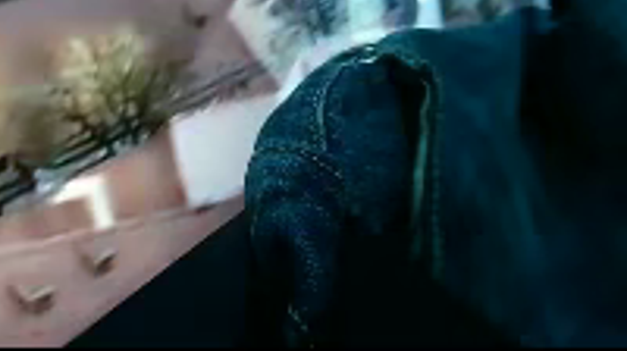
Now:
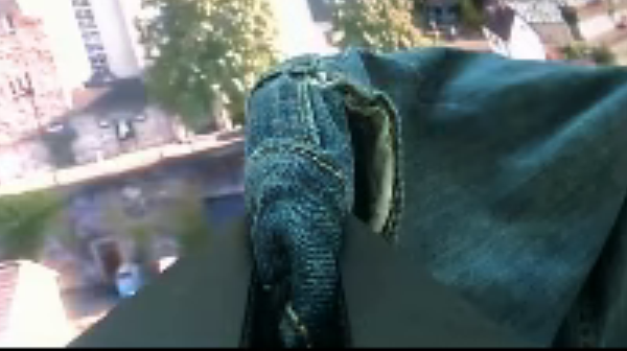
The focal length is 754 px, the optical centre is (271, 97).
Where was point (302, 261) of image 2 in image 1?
moved
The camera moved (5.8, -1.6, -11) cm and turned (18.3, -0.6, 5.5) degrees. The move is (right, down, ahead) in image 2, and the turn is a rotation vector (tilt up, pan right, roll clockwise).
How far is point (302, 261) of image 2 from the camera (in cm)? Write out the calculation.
In image 1: it moved, so can't triangulate
Depth ≈ 10.9 cm
